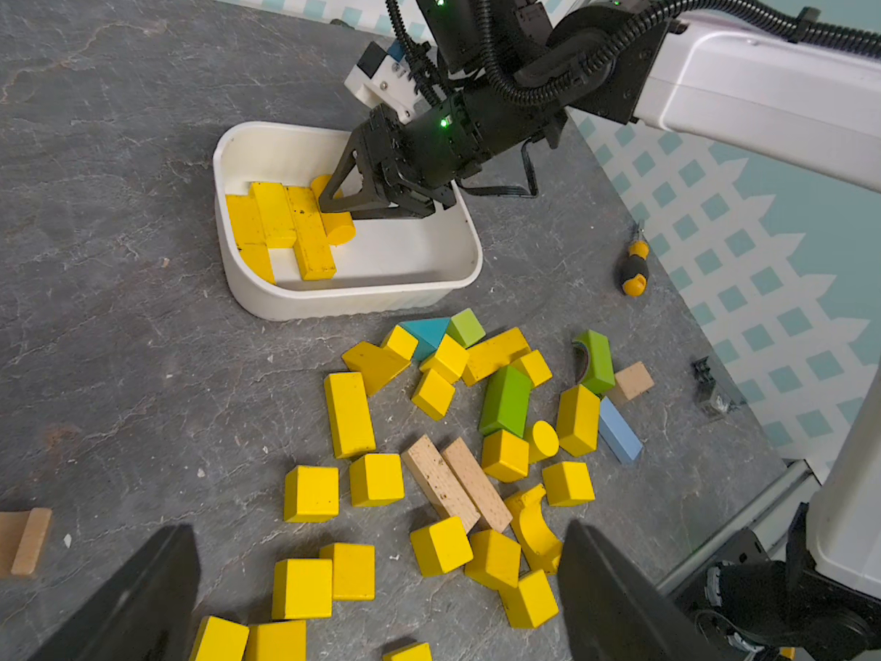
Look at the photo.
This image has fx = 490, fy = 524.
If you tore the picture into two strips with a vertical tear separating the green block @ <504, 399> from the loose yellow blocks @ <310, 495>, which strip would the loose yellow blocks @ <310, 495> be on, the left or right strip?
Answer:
left
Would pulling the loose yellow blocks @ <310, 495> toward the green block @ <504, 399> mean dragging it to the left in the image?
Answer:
no
